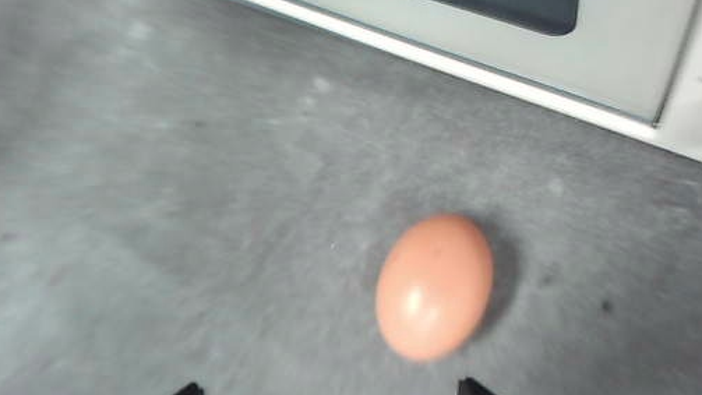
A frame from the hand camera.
**What's the range from the camera to the dark grey table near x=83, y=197?**
The camera is 33.6 centimetres from the dark grey table.

**I'm curious how wide the reddish-brown egg is.**
Probably around 4.5 centimetres.

**what is distance of the cream toaster oven to the camera**
Roughly 19.4 centimetres from the viewpoint.

**What distance is the reddish-brown egg from the camera at?**
Roughly 23.6 centimetres from the viewpoint.

